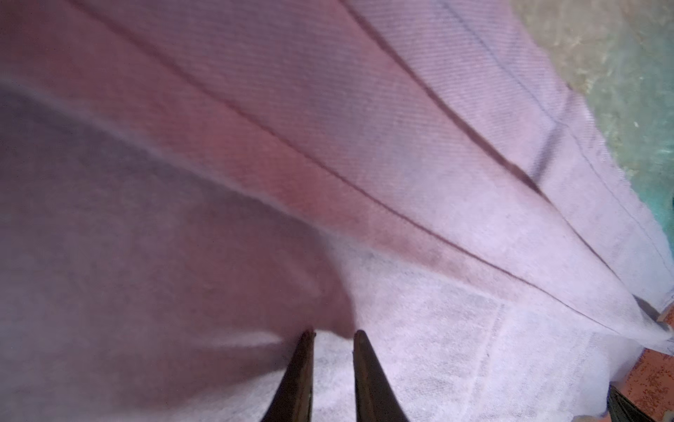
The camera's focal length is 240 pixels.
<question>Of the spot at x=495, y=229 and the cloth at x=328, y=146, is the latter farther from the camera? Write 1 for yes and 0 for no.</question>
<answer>0</answer>
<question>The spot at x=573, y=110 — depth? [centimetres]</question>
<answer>12.5</answer>
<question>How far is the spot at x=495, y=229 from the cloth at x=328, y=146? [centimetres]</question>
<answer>10.1</answer>
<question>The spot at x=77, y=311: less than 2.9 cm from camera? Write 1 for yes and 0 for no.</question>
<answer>0</answer>
